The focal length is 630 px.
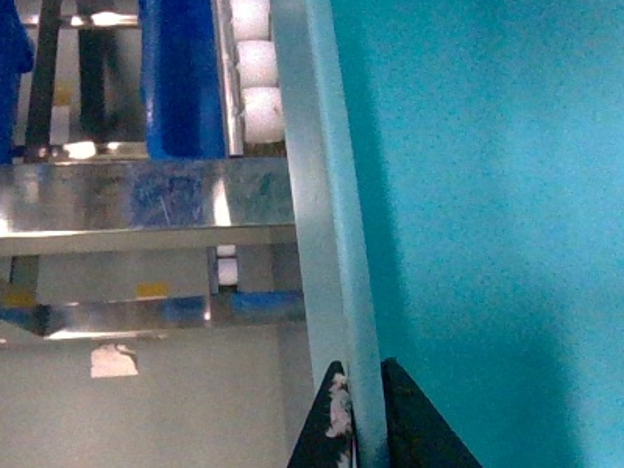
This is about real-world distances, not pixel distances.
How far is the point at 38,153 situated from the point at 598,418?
2.459 ft

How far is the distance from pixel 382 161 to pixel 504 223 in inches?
1.61

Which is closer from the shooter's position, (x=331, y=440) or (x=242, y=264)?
(x=331, y=440)

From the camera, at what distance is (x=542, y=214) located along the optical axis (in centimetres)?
19.1

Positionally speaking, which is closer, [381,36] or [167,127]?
[381,36]

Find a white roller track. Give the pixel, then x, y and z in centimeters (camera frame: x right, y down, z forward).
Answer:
[248, 11], at (-3.7, -12.8, 36.4)

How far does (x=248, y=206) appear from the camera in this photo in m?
0.301

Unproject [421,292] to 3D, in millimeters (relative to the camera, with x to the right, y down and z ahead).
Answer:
(31, 17, 180)

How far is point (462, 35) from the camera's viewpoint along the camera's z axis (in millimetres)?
196

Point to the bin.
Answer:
(187,58)

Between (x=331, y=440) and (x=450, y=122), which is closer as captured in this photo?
(x=331, y=440)

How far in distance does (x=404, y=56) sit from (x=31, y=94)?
0.704 meters

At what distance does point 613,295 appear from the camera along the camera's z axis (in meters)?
0.191

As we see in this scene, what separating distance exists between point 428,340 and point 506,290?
28mm

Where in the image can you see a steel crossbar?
(61, 200)

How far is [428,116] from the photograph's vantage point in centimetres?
19.0

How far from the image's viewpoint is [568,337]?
18.6 centimetres

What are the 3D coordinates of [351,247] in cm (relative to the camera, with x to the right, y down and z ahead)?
(0.5, 0.2, 8.2)

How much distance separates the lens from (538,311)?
0.186 meters

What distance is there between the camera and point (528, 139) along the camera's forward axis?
195mm
